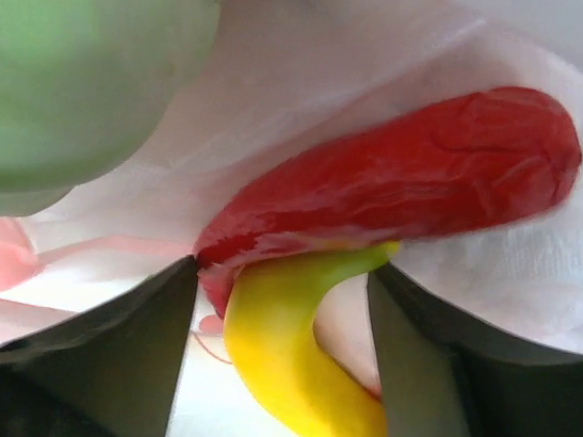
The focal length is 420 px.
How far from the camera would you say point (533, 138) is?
88 millimetres

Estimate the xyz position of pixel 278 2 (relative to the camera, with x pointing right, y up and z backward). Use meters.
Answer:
(-0.003, 0.048, -0.092)

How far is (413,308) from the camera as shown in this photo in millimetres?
94

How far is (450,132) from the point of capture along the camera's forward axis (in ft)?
0.308

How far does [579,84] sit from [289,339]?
0.327 feet

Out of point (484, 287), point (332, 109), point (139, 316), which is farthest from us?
point (484, 287)

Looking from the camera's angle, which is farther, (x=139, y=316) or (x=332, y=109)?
(x=332, y=109)

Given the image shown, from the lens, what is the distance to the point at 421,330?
79 millimetres

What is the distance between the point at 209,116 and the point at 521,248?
0.098m

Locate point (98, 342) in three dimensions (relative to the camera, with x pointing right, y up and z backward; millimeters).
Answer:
(-33, -22, -73)

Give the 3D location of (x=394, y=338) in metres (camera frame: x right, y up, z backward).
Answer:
(0.020, -0.023, -0.080)

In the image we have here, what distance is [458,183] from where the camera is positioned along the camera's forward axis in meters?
0.093

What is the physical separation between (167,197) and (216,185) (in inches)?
0.78

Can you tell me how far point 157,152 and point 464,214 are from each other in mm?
89

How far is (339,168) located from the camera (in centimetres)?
10.5

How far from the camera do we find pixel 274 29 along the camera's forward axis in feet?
0.316

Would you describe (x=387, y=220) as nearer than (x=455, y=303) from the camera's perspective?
Yes

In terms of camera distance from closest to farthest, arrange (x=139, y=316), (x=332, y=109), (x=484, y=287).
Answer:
(x=139, y=316)
(x=332, y=109)
(x=484, y=287)

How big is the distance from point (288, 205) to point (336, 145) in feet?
0.066

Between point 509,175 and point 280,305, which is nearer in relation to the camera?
point 509,175

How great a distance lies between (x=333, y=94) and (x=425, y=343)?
63 millimetres

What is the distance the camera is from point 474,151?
0.091 meters

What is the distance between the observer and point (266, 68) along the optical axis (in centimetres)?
10.3
